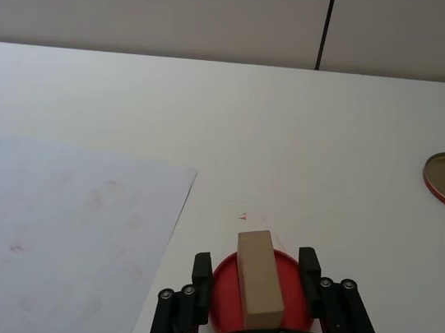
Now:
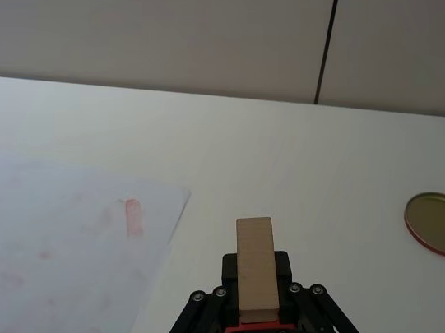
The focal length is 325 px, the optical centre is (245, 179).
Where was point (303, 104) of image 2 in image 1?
[306, 69]
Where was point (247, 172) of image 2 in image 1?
[251, 135]
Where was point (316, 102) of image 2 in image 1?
[317, 67]
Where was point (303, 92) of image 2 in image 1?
[306, 58]
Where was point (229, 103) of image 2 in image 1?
[226, 68]
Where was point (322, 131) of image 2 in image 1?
[328, 96]
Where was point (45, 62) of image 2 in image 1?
[19, 22]
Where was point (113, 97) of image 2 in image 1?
[99, 61]
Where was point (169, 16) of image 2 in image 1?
out of view
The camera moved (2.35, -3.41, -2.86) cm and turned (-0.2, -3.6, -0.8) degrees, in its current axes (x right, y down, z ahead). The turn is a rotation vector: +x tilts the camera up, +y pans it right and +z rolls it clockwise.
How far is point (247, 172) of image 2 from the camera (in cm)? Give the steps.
Same point in image 1: (251, 135)
Lens distortion: small
Without the rotation = (251, 135) rotated by (0.2, 3.6, 0.8) degrees = (272, 134)
Disparity in y = 134 − 172 = -38 px
Pixels from centre = 134 − 179 = -45 px
Depth = (focal length × move down − pixels from centre × move ahead) / disparity = (325 × (-3.41) − (-45) × (-2.86)) / (-38) = (-1108.25 − 128.7) / (-38) = -1236.95 / (-38) = 32.6 cm
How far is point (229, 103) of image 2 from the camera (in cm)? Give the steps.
Same point in image 1: (226, 68)
Lens distortion: small
Without the rotation = (226, 68) rotated by (0.2, 3.6, 0.8) degrees = (248, 67)
Disparity in y = 67 − 103 = -36 px
Pixels from centre = 67 − 179 = -112 px
Depth = (focal length × move down − pixels from centre × move ahead) / disparity = (325 × (-3.41) − (-112) × (-2.86)) / (-36) = (-1108.25 − 320.32) / (-36) = -1428.57 / (-36) = 39.7 cm
